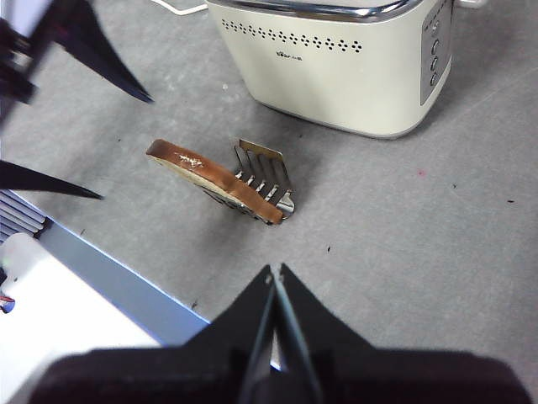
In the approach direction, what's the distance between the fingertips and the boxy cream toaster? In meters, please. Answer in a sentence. Moving straight along its axis, the tool tip reaches the level of the boxy cream toaster after 0.273 m.
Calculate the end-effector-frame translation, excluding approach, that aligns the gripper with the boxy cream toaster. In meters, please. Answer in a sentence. For a straight-on approach to the boxy cream toaster, shift the end effector 0.080 m to the right and 0.060 m up.
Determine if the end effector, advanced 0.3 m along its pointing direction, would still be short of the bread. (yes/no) no
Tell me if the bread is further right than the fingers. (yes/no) no
